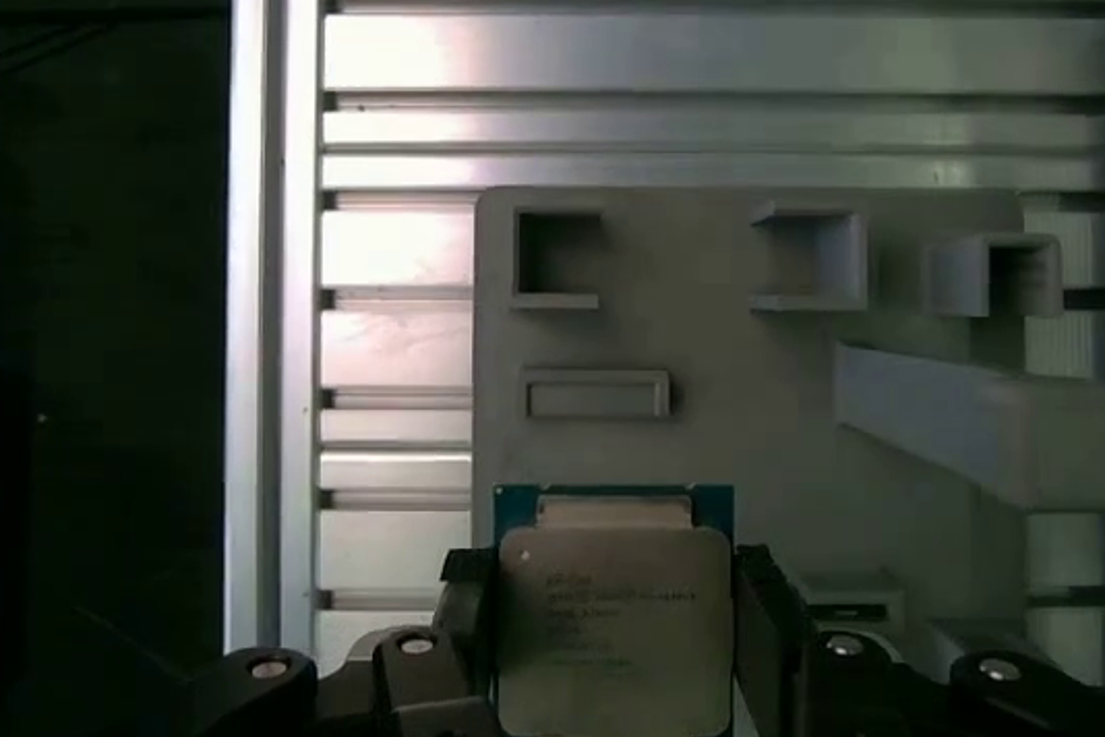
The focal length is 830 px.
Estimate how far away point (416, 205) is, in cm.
33.3
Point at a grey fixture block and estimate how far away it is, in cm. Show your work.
Location: (977, 276)
Endpoints: (923, 277), (1059, 273)
Apparent size = √((1059 - 923)² + (277 - 273)²) = 136 px
Physical size ≈ 4.8 cm
Depth = focal length · physical size / apparent size = 830 · 4.8 / 136 = 29.3 cm
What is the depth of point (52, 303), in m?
1.177
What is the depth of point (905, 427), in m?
0.261
